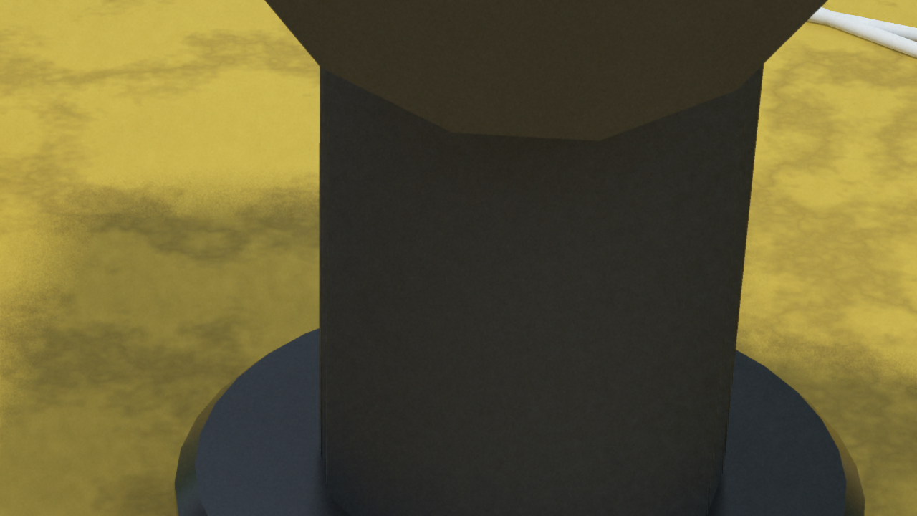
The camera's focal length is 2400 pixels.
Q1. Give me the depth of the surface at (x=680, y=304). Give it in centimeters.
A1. 41.7 centimeters.

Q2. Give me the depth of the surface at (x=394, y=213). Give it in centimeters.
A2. 40.8 centimeters.

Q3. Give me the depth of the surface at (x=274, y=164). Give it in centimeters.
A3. 65.2 centimeters.

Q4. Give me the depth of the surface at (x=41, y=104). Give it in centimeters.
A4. 68.1 centimeters.

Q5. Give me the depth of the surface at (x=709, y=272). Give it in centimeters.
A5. 42.0 centimeters.

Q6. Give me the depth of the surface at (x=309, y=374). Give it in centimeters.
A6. 49.2 centimeters.

